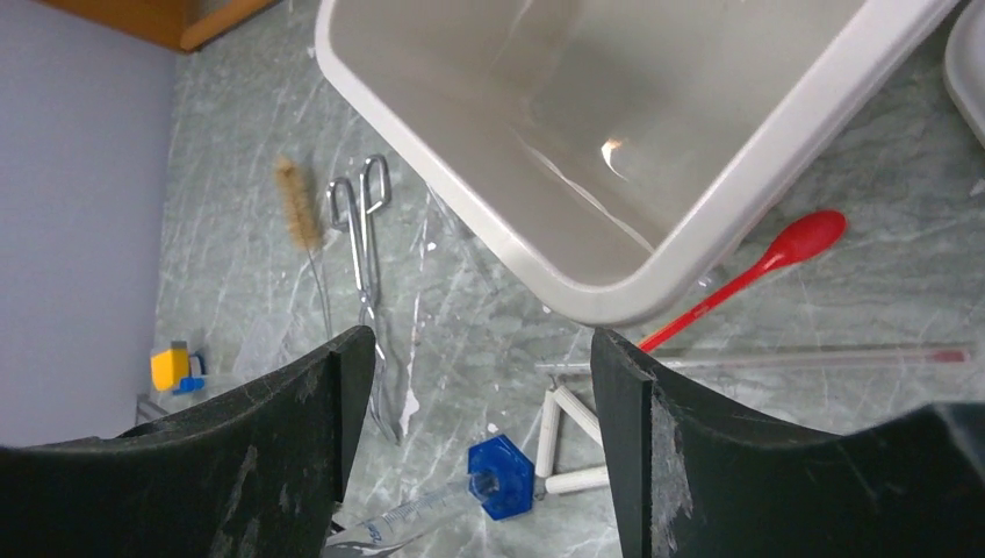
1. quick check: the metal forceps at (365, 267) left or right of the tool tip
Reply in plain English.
From what I can see, left.
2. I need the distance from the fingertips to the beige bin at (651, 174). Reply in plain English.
That's about 7.2 in.
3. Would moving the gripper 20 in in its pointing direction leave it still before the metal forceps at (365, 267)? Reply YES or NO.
NO
